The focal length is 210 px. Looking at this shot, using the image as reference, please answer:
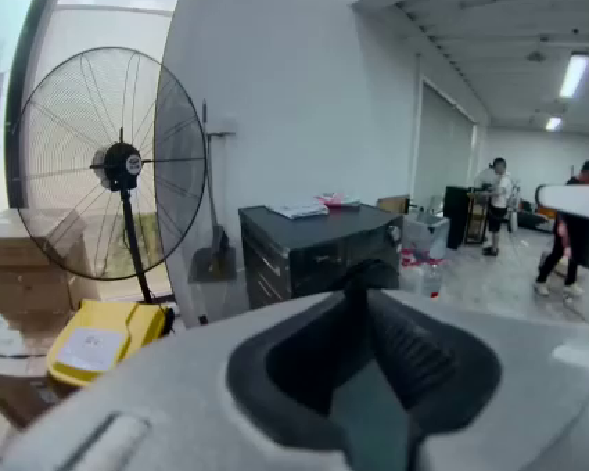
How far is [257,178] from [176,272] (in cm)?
69.5

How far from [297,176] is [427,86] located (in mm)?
2406

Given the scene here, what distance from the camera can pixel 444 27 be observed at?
1.065 meters

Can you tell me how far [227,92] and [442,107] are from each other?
322.6 centimetres

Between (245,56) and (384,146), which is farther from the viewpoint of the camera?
(384,146)

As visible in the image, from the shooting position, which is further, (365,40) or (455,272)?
(455,272)

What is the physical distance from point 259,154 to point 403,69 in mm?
1777

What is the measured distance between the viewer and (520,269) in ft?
6.006

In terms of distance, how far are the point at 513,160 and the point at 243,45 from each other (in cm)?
608.6

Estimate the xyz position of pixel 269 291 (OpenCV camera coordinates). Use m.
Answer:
(-0.093, 0.204, 0.787)

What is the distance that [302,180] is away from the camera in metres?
1.391

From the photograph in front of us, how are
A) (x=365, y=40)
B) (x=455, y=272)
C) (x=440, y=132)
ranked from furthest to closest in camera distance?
(x=440, y=132) → (x=455, y=272) → (x=365, y=40)

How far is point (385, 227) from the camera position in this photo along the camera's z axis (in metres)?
0.781

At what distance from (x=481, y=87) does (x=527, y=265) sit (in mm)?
3064

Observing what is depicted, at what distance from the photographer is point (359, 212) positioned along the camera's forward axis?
923 millimetres

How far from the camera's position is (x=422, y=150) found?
7.410 ft

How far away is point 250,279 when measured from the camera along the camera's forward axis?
1.002 metres

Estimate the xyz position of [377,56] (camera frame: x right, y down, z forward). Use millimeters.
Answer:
(650, -1549, 1282)

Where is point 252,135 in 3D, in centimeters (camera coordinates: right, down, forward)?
(-25.9, -56.0, 112.4)

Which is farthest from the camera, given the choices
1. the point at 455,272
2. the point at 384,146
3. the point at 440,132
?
the point at 440,132

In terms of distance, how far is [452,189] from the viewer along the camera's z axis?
8.591 feet

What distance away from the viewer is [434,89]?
200.5 centimetres

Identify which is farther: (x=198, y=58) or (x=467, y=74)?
(x=467, y=74)
